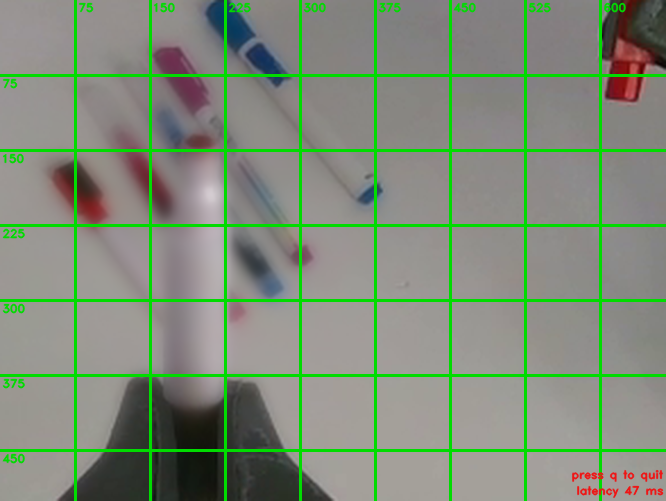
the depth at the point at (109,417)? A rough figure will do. 38 centimeters
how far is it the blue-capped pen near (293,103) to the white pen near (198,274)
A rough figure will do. 39 centimeters
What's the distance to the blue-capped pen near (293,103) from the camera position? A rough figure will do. 49 centimeters
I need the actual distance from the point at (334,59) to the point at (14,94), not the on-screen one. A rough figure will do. 19 centimeters
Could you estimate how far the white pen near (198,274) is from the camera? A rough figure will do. 11 centimeters
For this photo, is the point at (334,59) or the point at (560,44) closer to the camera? the point at (334,59)
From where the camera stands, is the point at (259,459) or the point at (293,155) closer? the point at (259,459)
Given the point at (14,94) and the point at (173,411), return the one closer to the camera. the point at (173,411)
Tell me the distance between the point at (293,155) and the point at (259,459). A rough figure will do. 39 centimeters
